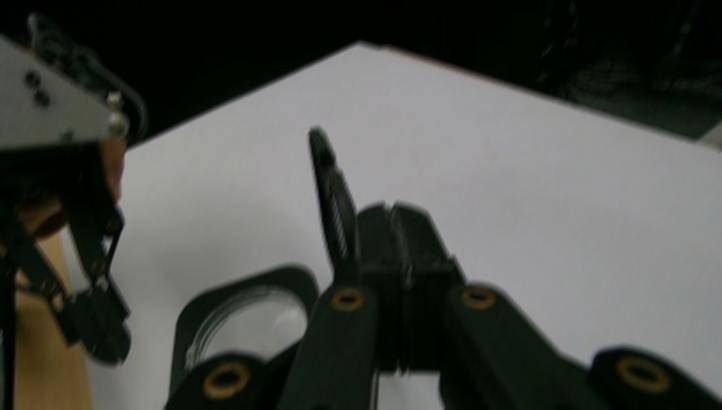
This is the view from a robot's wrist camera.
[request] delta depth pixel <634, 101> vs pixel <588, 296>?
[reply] about 125.5 cm
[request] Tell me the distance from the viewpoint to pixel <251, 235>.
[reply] about 34.7 cm
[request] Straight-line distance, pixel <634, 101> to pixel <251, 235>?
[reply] about 170.7 cm
